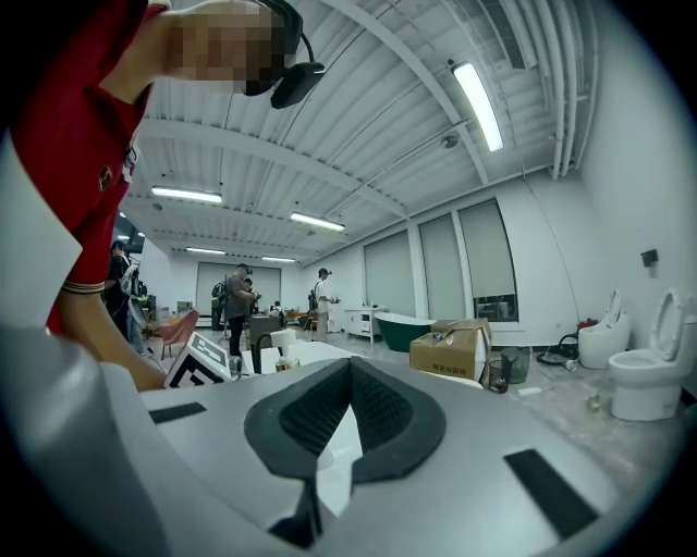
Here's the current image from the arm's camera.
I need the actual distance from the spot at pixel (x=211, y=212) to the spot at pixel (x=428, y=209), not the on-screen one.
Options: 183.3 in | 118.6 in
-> 183.3 in
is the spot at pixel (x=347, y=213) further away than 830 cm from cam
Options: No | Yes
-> No
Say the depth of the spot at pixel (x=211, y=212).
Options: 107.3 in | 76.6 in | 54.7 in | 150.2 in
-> 107.3 in
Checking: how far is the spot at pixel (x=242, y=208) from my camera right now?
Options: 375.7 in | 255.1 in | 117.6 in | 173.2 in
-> 117.6 in
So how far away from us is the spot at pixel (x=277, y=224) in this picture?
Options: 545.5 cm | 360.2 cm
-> 360.2 cm
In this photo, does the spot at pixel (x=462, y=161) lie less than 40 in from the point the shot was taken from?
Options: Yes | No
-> No
